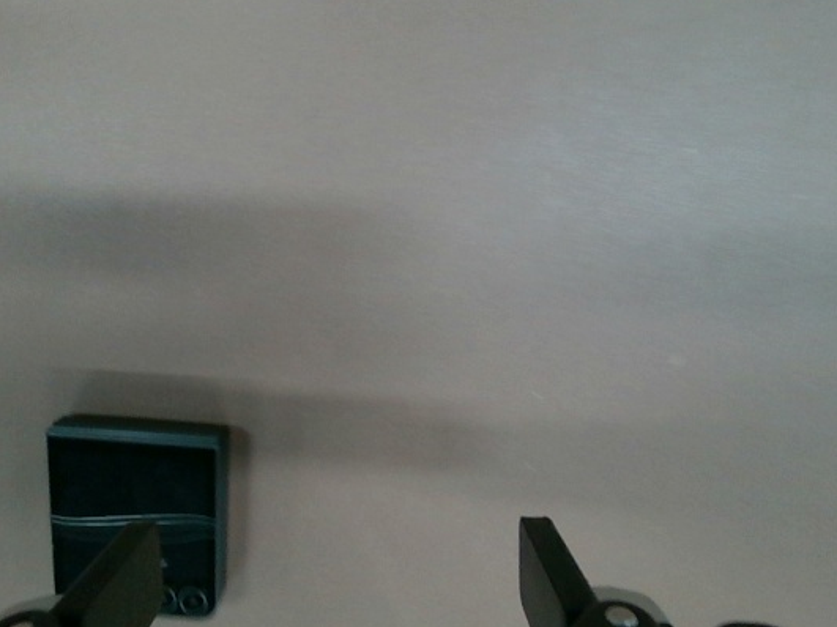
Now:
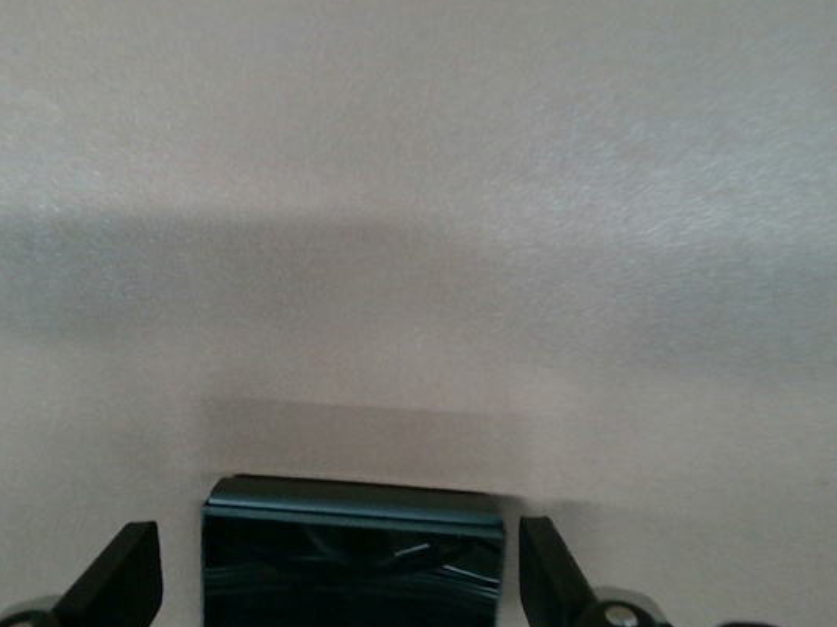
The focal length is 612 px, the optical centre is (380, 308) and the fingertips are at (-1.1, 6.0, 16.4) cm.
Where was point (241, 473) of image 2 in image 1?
[81, 412]
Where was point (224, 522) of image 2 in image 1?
[67, 443]
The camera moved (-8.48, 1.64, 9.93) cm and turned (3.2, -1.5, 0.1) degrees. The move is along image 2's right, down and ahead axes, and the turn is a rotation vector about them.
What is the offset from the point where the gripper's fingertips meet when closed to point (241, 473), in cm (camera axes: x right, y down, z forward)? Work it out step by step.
Match in image 1: (81, 412)
Lens distortion: small
With the camera's turn undone = (81, 412) rotated by (-3.2, 1.5, -0.1) degrees = (98, 447)
Shift in x = 98 - 241 = -143 px
Pixels from centre = 98 - 380 = -282 px
Depth = (focal length * move right - pixels from centre * move ahead) / shift = (612 * (-8.48) - (-282) * 9.93) / (-143) = (-5189.76 - (-2800.26)) / (-143) = -2389.5 / (-143) = 16.7 cm
Right of the camera = (x - centre x) * depth / focal length = (241 - 380) * 16.7 / 612 = -3.8 cm
Down from the camera = (y - centre y) * depth / focal length = (473 - 308) * 16.7 / 612 = 4.5 cm
From the fingertips = (right, down, depth) - fingertips = (-3.8, 4.5, 16.7) - (-1.1, 6.0, 16.4) = (-2.7, -1.5, 0.3) cm
Is that point where the fingertips would close? maybe
